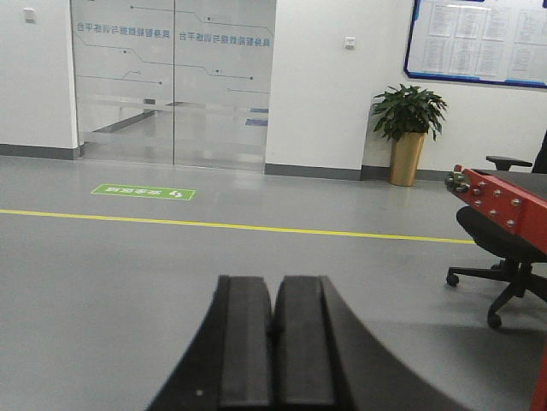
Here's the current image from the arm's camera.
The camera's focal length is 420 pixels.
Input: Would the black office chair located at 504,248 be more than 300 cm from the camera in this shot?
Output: no
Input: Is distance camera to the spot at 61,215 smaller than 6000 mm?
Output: yes
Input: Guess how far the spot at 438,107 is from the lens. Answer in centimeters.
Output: about 421.4 cm
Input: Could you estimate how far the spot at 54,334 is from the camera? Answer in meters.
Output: about 1.601 m
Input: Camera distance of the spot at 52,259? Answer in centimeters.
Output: about 217.3 cm
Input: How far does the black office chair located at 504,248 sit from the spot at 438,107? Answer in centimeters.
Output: about 271.0 cm
